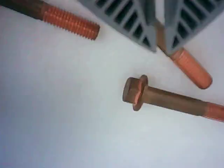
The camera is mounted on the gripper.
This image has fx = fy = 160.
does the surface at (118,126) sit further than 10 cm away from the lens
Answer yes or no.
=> yes
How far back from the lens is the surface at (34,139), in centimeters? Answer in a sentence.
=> The estimated depth of the surface at (34,139) from the camera is 15.8 cm.
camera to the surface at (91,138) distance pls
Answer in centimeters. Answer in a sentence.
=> Along the camera's viewing axis, the surface at (91,138) is 16.5 cm out.
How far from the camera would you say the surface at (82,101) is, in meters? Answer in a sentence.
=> The depth of the surface at (82,101) is 0.179 m.
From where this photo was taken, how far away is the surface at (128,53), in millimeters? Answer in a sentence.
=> Relative to the camera, the surface at (128,53) sits at a depth of 191 mm.
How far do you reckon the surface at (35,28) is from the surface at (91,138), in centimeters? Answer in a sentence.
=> Taking depth into account, the surface at (35,28) and the surface at (91,138) are 13.8 cm apart.
